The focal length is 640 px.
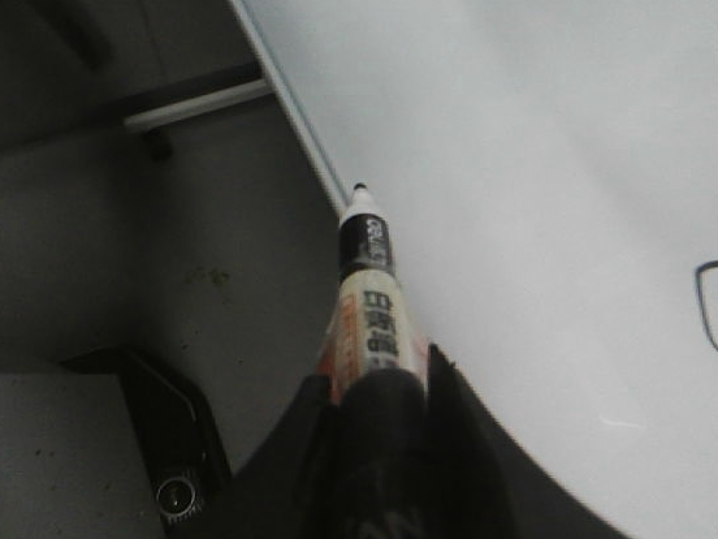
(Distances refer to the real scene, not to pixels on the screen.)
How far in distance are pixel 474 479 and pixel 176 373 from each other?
112.7cm

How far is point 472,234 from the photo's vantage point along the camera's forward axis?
16.60 inches

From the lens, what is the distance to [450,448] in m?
0.086

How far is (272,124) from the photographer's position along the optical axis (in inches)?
52.90

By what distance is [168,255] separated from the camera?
1.224 m

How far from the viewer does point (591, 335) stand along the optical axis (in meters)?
0.369

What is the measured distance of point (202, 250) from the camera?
1235 millimetres

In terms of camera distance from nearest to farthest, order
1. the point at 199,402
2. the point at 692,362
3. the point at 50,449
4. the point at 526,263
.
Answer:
the point at 692,362
the point at 526,263
the point at 50,449
the point at 199,402

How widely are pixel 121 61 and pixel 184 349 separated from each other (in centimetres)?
56.2

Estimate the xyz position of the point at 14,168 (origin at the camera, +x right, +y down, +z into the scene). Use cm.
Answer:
(-66.1, -19.5, 125.3)

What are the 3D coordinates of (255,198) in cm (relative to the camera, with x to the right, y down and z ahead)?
(-20.7, -14.2, 128.3)

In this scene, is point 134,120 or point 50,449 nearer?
point 50,449

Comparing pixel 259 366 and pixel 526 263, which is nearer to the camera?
pixel 526 263

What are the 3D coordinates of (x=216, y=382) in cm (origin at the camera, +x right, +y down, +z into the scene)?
(-25.2, 19.8, 115.1)

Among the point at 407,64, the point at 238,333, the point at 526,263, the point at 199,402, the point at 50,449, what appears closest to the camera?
the point at 526,263

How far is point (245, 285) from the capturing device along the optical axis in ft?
3.996

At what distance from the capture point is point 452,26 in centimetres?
41.1

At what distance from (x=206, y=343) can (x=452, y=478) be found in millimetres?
1136

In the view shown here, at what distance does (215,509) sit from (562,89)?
1.125 ft

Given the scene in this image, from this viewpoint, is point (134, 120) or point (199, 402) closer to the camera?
point (199, 402)

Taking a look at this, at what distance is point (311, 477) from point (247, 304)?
114.4cm

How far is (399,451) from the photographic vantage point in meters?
0.087

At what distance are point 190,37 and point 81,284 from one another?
52.1 cm
